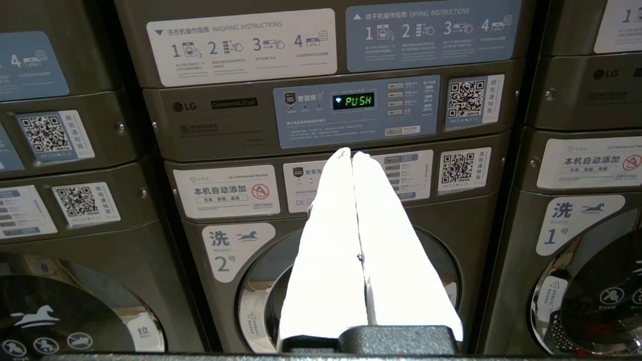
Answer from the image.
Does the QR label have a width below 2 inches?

No.

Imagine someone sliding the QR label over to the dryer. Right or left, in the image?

Right.

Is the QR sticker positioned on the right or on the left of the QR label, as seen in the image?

Right.

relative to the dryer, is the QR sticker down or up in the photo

Up.

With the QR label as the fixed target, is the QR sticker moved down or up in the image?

Down.

